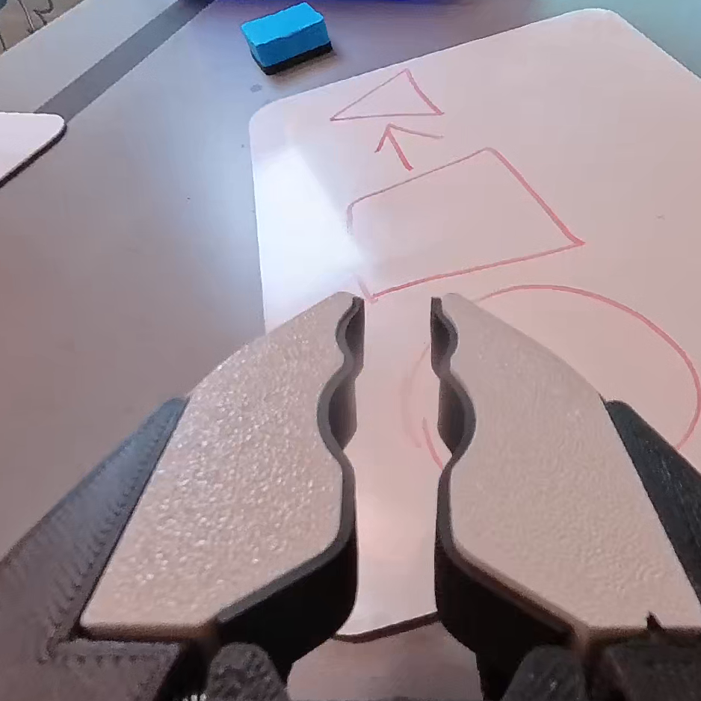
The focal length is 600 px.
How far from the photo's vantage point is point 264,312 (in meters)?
0.255

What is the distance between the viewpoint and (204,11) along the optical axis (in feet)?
1.757

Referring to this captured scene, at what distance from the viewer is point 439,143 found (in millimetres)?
305

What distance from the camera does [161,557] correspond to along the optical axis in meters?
0.073

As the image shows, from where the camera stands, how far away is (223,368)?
10.4 centimetres

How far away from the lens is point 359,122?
1.111 feet

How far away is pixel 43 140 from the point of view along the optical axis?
42.0 centimetres

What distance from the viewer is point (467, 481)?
0.262ft

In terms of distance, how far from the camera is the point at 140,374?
251mm
